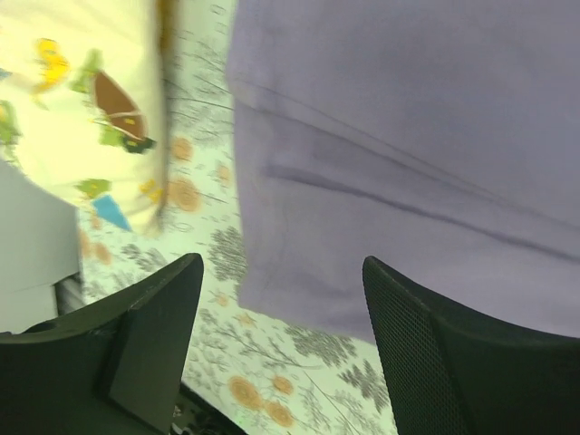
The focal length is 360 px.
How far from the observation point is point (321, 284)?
256 millimetres

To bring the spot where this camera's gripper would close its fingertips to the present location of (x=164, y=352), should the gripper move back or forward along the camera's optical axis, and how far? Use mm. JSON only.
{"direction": "back", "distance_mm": 43}

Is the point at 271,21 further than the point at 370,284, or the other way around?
the point at 271,21

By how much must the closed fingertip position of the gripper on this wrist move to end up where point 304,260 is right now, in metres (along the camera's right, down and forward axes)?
(0.017, 0.011, 0.107)

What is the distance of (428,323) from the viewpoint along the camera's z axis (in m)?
0.083

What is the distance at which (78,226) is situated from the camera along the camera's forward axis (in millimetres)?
448

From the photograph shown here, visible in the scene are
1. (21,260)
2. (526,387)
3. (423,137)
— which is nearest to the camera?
(526,387)

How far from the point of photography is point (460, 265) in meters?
0.200

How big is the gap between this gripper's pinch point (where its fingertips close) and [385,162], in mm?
95

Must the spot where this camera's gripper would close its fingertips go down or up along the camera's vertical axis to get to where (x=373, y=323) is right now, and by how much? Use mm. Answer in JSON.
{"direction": "down", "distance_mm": 21}

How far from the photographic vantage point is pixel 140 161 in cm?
26.9

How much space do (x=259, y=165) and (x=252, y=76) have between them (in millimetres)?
58

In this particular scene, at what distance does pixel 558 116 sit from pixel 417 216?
79 mm

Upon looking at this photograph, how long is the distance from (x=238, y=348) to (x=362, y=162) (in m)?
0.215

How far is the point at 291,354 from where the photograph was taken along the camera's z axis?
29.7 centimetres

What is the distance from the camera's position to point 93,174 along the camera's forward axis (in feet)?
0.919

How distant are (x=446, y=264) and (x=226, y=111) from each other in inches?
6.84

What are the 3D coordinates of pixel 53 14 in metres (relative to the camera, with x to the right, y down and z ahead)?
(-0.148, -0.134, 0.227)

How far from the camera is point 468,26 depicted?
6.38 inches

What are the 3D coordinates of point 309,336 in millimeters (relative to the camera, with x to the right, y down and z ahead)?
(21, 91, 279)

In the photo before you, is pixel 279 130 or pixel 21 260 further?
pixel 21 260

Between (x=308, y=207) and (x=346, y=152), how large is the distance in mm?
46

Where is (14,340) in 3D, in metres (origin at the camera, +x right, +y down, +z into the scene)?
(-0.039, 0.017, 0.051)

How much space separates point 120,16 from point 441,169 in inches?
8.27

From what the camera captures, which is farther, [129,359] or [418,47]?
[418,47]

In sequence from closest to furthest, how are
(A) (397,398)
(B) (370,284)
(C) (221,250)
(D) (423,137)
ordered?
(A) (397,398)
(B) (370,284)
(D) (423,137)
(C) (221,250)

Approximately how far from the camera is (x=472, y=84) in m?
0.169
